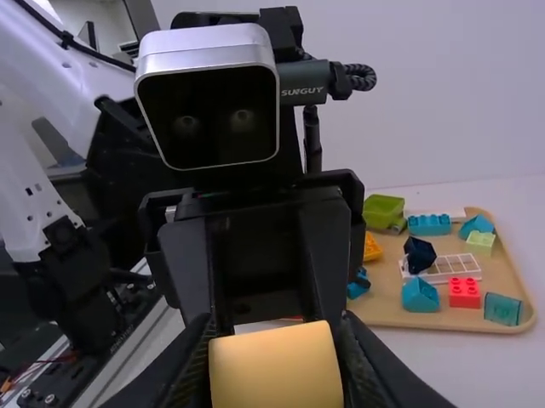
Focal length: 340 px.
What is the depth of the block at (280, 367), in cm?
8.3
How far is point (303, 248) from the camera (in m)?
0.123
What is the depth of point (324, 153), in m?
0.741
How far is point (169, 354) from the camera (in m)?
0.068
